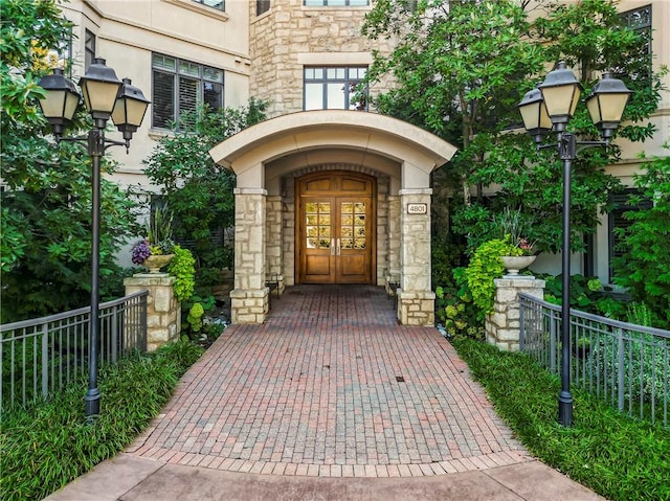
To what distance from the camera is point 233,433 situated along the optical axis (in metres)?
4.05

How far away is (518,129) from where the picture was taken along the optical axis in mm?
9820

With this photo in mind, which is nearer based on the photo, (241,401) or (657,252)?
(241,401)

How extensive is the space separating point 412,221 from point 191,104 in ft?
22.7

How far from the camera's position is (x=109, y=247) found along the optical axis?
6320 millimetres

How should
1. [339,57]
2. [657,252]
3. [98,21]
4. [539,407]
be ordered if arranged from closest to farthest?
[539,407] → [657,252] → [98,21] → [339,57]

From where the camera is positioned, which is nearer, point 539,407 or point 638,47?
point 539,407

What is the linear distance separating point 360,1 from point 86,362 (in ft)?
34.7

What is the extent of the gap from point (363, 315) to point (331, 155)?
11.8 feet

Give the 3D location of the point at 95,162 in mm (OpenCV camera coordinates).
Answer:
(-2299, -845, 4129)

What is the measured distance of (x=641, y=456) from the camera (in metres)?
3.39

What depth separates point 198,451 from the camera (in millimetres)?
3766

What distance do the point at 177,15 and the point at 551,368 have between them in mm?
11193

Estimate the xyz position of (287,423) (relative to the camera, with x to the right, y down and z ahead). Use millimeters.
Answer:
(-473, 1714, 4262)

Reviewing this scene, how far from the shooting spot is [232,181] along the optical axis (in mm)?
9555

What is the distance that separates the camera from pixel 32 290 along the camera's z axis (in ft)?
19.7

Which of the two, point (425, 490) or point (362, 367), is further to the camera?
point (362, 367)

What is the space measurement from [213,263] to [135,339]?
3466 mm

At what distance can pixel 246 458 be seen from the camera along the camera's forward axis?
3.65 metres

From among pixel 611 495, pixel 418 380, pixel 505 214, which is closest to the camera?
pixel 611 495

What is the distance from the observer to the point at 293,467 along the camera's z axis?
3.54 m

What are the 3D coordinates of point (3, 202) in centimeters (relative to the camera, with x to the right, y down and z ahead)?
(-419, -61, 544)

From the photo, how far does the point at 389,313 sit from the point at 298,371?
3.41 metres
